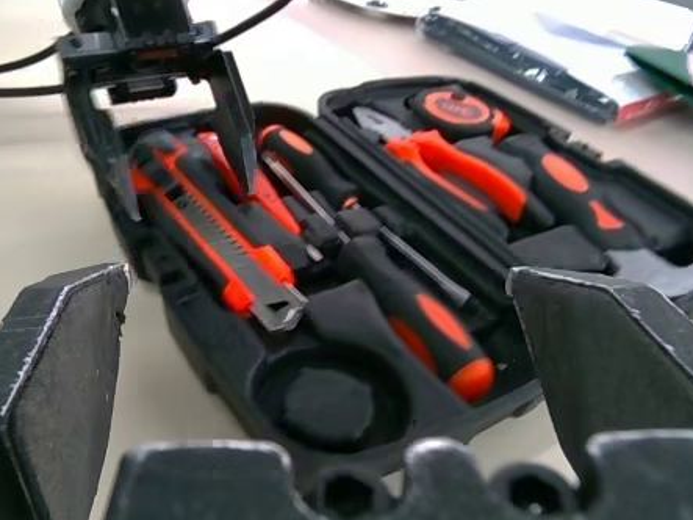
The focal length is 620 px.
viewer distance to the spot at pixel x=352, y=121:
42.0cm.
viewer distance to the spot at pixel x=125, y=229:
27.6cm.
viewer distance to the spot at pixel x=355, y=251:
28.7cm.
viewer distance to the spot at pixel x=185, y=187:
29.8cm.
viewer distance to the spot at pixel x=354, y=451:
21.1cm.
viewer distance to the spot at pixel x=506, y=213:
34.8cm.
